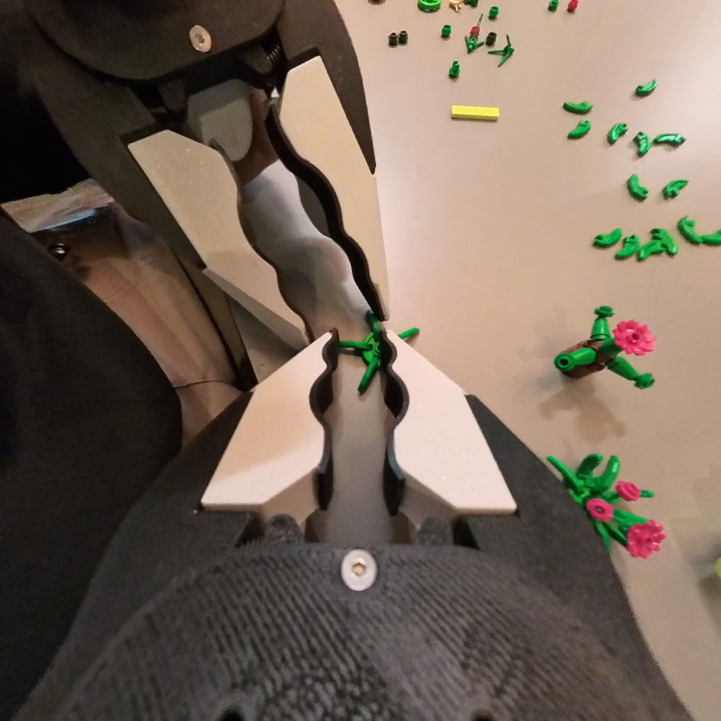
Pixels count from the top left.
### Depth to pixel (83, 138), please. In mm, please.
about 89 mm

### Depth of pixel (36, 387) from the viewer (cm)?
about 12.5 cm

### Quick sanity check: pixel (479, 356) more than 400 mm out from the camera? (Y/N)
N

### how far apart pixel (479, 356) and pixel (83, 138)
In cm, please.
about 17.1 cm

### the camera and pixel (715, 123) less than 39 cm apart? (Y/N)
Y

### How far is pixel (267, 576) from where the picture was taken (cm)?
about 4.9 cm

